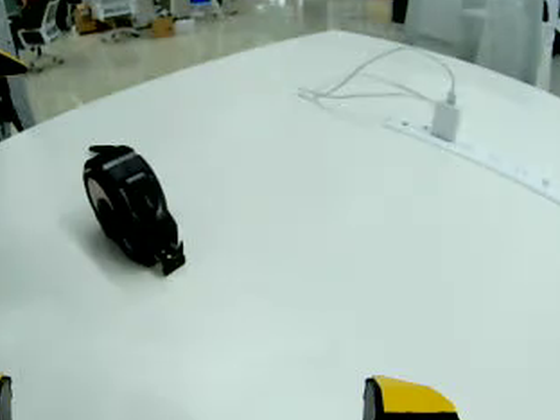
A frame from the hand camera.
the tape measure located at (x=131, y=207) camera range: 273mm.
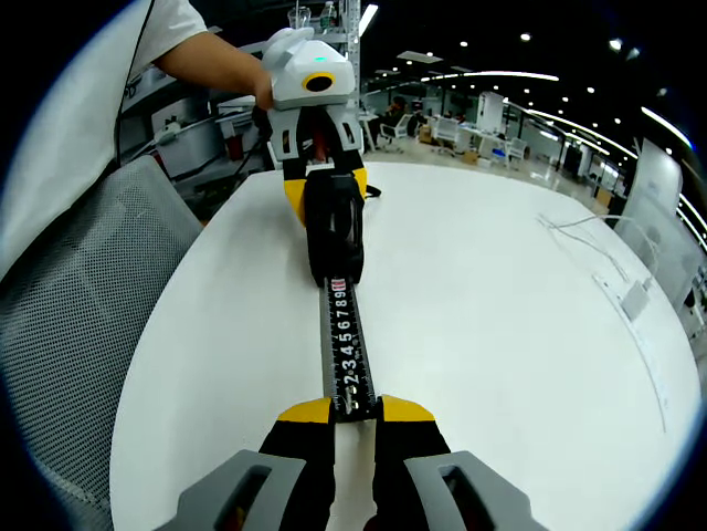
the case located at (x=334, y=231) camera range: 173mm.
